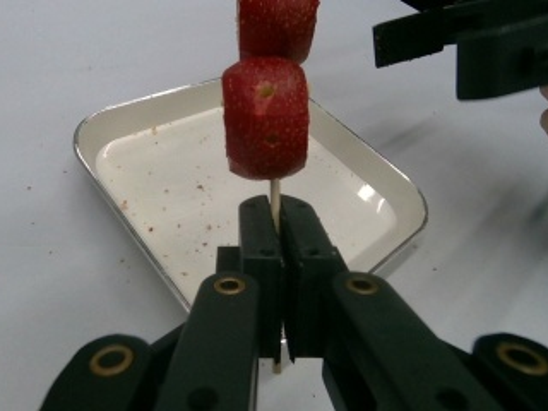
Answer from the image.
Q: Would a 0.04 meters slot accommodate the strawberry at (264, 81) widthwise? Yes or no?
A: yes
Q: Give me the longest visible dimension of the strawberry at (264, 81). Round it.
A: Estimated 0.03 meters.
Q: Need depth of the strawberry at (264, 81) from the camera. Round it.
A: 0.08 meters, roughly.
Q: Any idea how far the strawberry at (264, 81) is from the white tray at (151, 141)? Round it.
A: Approximately 0.14 meters.
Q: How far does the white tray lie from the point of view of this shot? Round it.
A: Looks like 0.21 meters.
